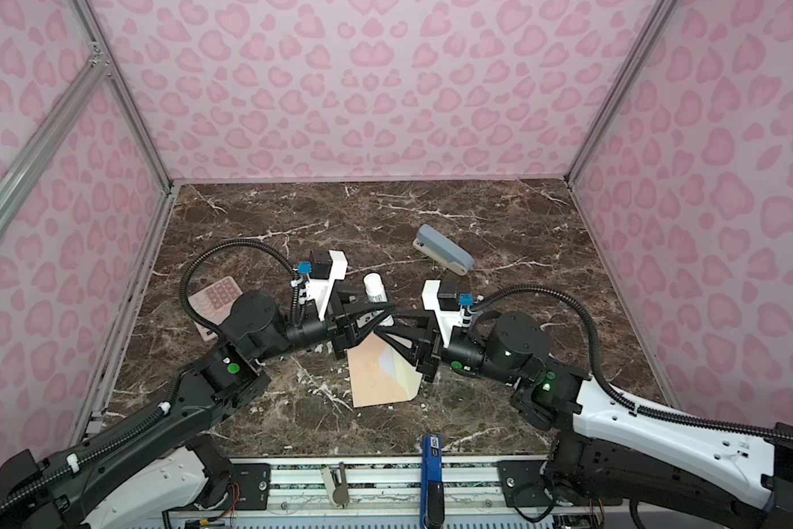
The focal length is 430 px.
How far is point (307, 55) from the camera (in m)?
0.99
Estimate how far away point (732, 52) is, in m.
0.76
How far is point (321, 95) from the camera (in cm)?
106.3
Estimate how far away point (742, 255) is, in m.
0.75
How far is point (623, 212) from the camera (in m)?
1.06
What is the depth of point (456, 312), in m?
0.56
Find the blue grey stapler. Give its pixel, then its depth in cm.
(433, 243), 102.6 cm
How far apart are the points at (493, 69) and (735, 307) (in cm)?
66.8
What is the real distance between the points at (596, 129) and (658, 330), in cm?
50.6
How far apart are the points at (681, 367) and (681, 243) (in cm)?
25.8
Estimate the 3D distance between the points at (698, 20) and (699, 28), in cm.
1.8
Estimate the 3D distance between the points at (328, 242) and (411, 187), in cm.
30.1
